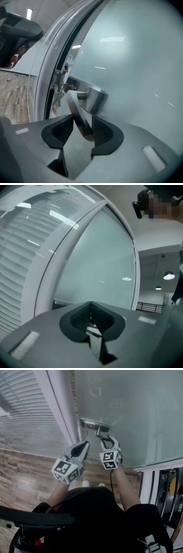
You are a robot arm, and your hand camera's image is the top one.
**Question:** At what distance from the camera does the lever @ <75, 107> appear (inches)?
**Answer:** 3.5 in

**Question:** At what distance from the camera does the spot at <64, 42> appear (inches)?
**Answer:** 4.3 in

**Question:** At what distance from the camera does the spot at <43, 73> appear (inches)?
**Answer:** 4.4 in

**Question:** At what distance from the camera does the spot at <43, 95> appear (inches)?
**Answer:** 5.2 in

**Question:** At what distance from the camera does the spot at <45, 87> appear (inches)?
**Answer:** 5.1 in

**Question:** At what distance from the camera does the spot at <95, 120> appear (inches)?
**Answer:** 3.3 in

